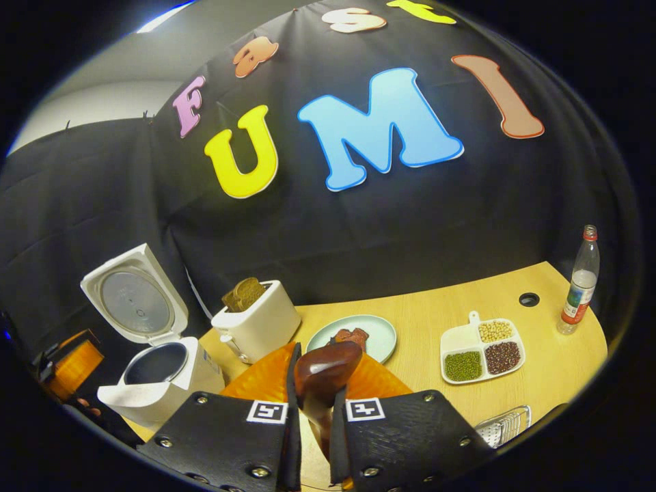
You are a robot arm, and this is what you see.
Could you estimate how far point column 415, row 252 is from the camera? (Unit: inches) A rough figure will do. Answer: 21 inches
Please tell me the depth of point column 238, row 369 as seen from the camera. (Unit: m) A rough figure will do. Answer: 0.47 meters
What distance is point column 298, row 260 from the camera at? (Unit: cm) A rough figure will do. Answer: 68 centimeters
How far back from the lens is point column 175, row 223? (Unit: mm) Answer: 888 millimeters
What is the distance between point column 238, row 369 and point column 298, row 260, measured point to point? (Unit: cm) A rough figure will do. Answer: 41 centimeters
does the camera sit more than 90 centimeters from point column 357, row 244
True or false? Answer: False
